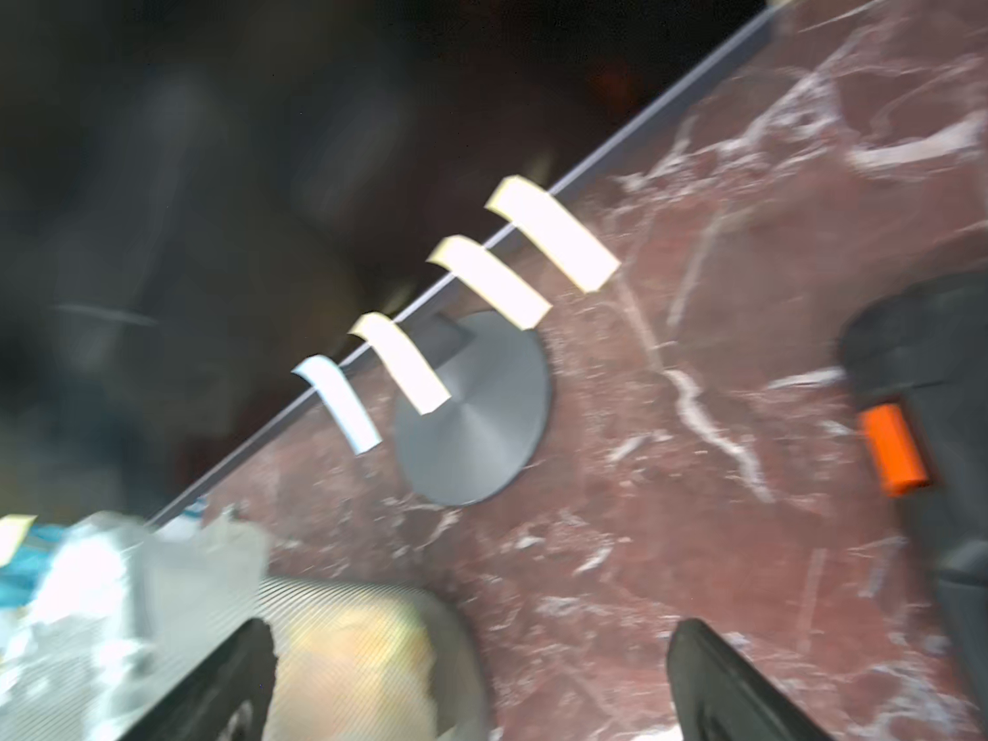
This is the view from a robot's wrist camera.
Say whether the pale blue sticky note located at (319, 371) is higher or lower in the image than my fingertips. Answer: higher
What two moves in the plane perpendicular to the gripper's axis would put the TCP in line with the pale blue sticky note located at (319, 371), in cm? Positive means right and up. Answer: -10.9, -4.3
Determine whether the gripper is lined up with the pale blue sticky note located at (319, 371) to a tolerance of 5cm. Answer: no
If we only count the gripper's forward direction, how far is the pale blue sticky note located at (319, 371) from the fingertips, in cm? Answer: 22.3
